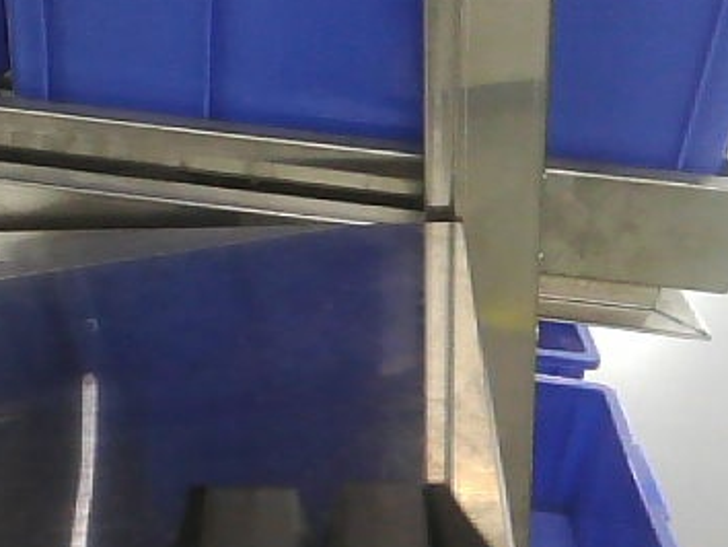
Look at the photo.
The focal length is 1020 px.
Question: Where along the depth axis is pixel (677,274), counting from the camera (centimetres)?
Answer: Its depth is about 58.7 cm.

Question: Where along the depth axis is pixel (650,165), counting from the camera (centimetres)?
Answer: Its depth is about 58.2 cm.

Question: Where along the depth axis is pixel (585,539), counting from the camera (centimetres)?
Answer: Its depth is about 114.9 cm.

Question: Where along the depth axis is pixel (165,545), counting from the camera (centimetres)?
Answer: Its depth is about 32.5 cm.

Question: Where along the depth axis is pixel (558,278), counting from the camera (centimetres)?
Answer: Its depth is about 59.2 cm.

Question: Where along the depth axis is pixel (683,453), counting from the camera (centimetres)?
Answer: Its depth is about 167.5 cm.

